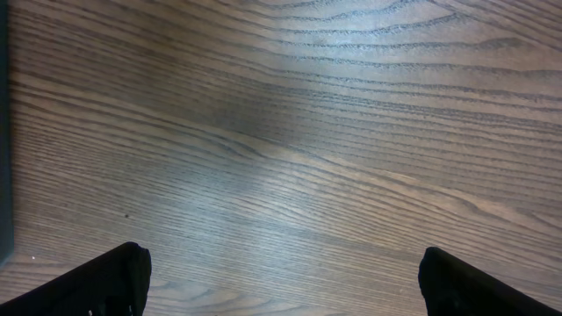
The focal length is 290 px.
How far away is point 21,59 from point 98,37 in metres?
0.05

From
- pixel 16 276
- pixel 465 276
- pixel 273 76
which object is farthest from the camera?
pixel 16 276

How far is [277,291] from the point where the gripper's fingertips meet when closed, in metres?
0.21

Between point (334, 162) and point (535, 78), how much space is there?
0.523ft

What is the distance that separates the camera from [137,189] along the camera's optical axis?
9.00 inches

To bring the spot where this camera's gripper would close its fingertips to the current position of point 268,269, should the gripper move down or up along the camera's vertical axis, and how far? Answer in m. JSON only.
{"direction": "down", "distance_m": 0.072}

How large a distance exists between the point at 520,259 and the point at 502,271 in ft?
0.07

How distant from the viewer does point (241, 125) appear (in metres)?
0.21

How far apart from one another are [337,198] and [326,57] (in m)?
0.11

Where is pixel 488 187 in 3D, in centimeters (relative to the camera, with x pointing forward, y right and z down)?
(24.4, 17.9, 2.5)

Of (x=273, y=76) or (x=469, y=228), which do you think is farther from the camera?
(x=469, y=228)

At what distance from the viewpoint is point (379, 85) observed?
0.20 m

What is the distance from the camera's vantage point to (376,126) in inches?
8.55

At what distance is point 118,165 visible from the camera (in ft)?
0.72

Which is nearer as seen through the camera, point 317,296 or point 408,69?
point 408,69

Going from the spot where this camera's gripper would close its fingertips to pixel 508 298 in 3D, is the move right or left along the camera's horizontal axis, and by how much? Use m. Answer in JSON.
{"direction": "right", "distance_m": 0.051}

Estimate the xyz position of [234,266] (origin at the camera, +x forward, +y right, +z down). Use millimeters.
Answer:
(266, -44, 101)

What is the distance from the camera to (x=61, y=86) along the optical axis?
0.636ft

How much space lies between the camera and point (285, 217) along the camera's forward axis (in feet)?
0.81

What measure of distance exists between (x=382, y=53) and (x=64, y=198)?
0.27m

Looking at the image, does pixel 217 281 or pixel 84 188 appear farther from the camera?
pixel 217 281

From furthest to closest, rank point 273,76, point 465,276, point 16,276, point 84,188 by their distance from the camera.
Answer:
1. point 16,276
2. point 84,188
3. point 273,76
4. point 465,276

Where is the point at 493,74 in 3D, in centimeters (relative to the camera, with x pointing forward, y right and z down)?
(20.6, 15.4, -6.1)

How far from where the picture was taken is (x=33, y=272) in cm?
25.8

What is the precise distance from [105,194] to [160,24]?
14.0cm

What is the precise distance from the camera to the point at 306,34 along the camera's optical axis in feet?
0.62

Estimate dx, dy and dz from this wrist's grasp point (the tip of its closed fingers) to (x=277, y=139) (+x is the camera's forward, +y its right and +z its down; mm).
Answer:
(122, -2, -48)
